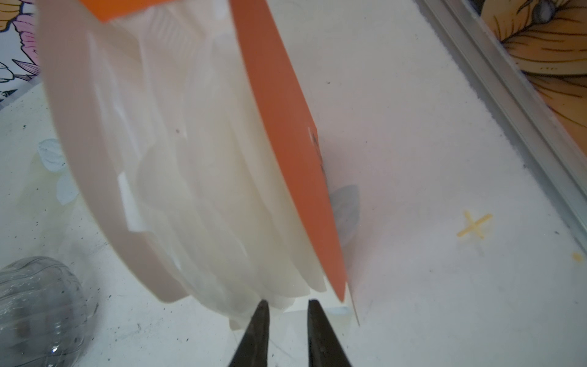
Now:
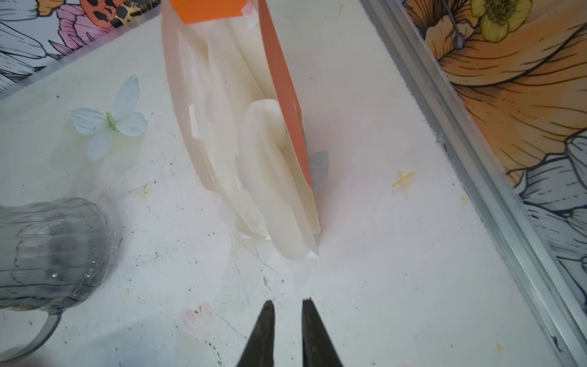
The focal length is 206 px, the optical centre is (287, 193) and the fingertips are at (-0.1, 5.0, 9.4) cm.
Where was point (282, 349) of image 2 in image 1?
out of view
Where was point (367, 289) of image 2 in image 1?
out of view
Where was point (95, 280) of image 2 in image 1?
[65, 363]
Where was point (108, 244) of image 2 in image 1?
[80, 314]
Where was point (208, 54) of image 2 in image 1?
[143, 75]
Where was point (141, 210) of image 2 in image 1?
[118, 268]
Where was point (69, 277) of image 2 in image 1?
[34, 364]
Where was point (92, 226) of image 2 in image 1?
[57, 297]
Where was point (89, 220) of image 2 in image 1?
[52, 290]
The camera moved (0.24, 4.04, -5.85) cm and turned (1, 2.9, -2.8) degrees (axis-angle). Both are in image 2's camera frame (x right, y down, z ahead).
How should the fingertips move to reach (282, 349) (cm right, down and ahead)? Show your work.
In image 1: out of view, so can't triangulate
Depth ~ 19.2 cm
Right of the camera ~ -0.4 cm
Down from the camera ~ 13.6 cm
From the fingertips = (right, down, depth) - fingertips = (-0.4, 13.6, 19.2) - (-0.1, 5.0, 9.4) = (-0.3, 8.6, 9.8) cm
Would the fingertips close on that exact spot? no
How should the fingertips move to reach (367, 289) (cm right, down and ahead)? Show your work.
In image 1: out of view, so can't triangulate
Depth ~ 19.0 cm
Right of the camera ~ 7.4 cm
Down from the camera ~ 8.2 cm
From the fingertips = (right, down, depth) - fingertips = (7.4, 8.2, 19.0) - (-0.1, 5.0, 9.4) = (7.5, 3.2, 9.6) cm
Would the fingertips close on that exact spot? no
